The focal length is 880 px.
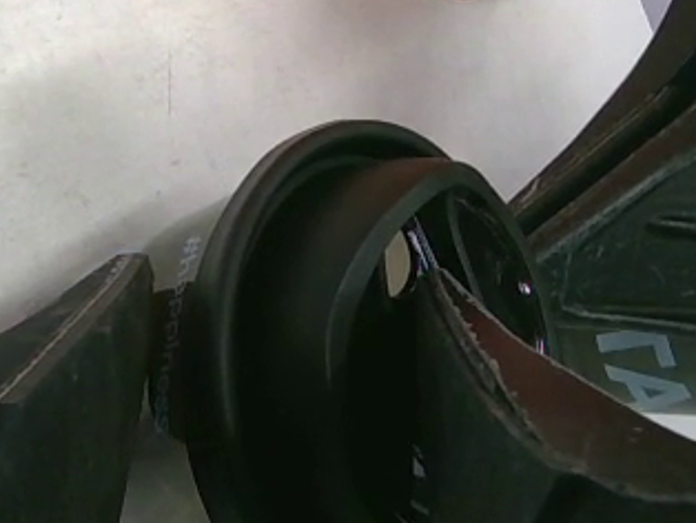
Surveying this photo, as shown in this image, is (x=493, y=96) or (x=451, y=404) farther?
(x=493, y=96)

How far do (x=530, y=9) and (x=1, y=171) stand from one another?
0.32m

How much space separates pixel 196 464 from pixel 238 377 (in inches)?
0.58

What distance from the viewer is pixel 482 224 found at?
0.17 meters

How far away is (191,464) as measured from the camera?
5.49 inches

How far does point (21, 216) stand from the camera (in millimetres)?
209

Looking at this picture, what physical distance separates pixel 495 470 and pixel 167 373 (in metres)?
0.07

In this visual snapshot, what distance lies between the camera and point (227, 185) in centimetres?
26.3

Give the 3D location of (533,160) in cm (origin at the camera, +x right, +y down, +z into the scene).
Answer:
(8.8, -4.9, 41.9)

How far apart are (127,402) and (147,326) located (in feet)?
0.06

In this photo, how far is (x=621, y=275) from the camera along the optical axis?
18.8cm

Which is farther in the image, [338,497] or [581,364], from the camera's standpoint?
[581,364]

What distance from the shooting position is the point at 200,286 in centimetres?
14.0

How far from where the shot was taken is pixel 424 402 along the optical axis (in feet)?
0.42

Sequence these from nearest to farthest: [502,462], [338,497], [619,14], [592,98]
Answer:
[502,462], [338,497], [592,98], [619,14]

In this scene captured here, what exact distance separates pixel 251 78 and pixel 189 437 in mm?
166

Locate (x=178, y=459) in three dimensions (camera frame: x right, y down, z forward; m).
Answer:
(-0.028, 0.033, 0.147)

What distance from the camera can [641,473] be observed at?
0.07 m

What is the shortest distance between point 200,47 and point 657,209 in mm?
147

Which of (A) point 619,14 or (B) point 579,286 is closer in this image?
(B) point 579,286

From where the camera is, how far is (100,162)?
22.9 cm

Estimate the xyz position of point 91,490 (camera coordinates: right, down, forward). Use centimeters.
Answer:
(-3.3, 2.9, 11.3)

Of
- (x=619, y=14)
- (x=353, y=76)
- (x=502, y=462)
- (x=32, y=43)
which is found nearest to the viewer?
(x=502, y=462)
